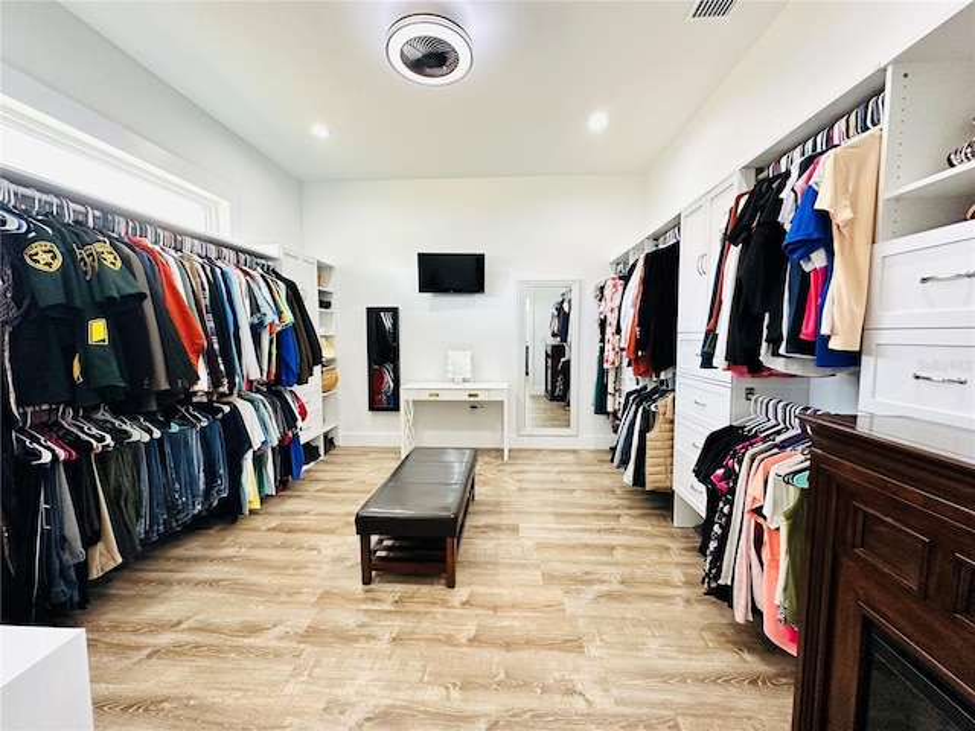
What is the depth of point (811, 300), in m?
1.29
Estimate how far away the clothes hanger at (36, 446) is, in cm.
154.6
